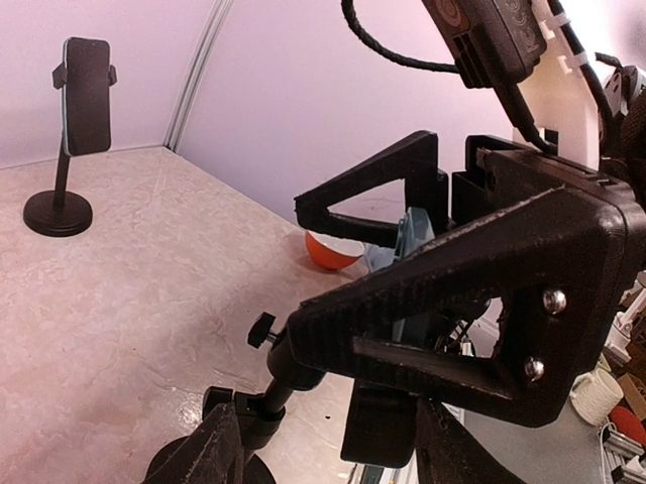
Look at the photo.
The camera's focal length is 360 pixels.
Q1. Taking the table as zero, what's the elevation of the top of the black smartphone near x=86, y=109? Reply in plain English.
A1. It reaches 25.2 centimeters.

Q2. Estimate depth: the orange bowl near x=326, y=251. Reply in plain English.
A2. The depth is 61.0 centimeters.

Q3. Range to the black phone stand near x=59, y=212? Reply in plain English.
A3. Its depth is about 41.2 centimeters.

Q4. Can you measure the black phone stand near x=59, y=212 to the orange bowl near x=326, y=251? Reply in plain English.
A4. Around 43.5 centimeters, point to point.

